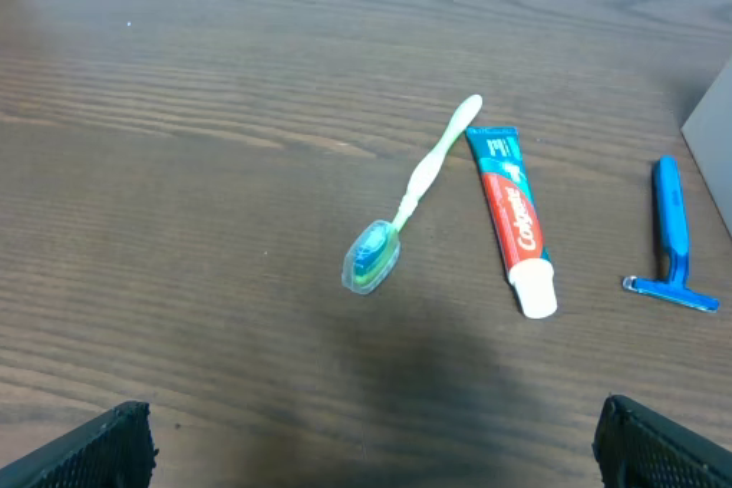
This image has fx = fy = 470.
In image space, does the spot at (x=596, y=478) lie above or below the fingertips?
Below.
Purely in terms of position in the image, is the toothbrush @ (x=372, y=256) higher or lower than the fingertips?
Higher.
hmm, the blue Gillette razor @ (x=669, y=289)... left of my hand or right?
Right.
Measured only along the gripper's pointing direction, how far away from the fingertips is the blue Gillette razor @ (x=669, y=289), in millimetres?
134 millimetres.
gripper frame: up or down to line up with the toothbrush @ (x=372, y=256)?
Down.
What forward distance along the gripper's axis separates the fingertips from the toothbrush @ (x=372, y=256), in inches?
5.5 inches.
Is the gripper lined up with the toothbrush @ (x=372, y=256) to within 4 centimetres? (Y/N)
Y.
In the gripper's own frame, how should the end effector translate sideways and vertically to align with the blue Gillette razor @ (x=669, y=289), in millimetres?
155 millimetres to the right and 45 millimetres down.
